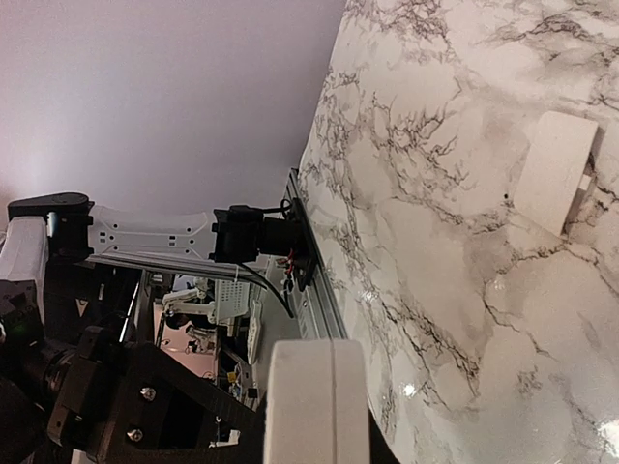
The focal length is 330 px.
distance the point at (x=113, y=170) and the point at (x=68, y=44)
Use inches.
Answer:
11.8 in.
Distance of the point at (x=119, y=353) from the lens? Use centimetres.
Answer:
14.0 cm.
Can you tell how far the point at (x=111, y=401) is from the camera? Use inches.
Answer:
4.9 in.
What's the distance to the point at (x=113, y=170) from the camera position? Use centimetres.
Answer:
65.2 cm.
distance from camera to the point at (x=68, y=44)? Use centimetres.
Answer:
48.9 cm.
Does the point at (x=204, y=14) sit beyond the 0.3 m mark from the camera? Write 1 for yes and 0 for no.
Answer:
1
